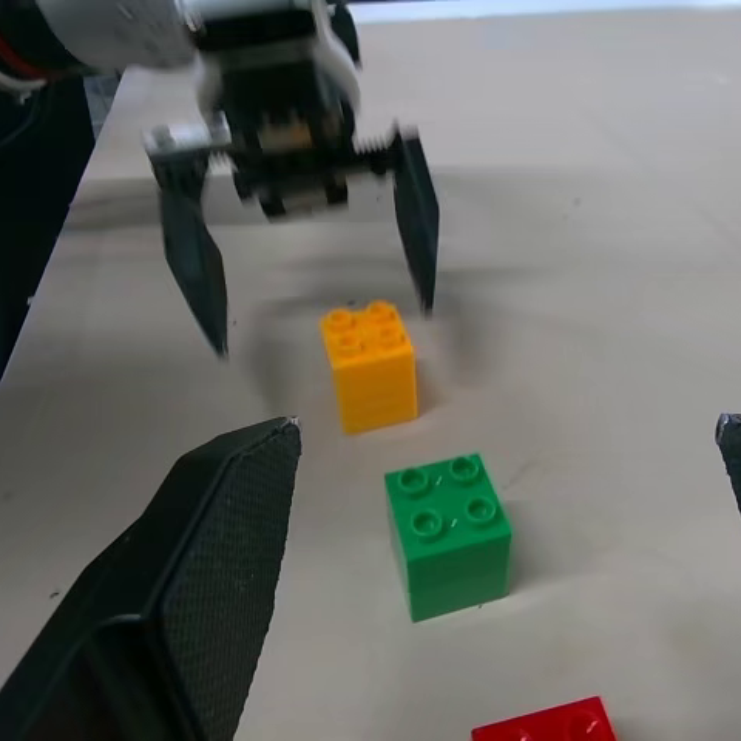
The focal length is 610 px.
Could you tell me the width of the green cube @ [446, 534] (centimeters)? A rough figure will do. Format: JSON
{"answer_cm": 3}

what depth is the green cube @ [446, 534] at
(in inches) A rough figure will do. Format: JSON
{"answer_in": 7}

